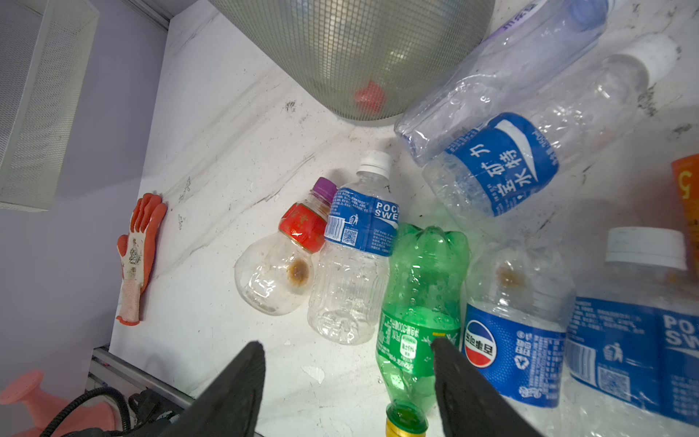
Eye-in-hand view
> If the green bottle at (421, 310) had been mistakenly moved to exactly where the small red-labelled bottle at (273, 266) is, which way would it need to go back in the image, right or left?
Right.
> Looking from the camera, where would a wedge on the green bottle at (421, 310) stop it from drifting sideways into the small red-labelled bottle at (273, 266), left or right?
Left.
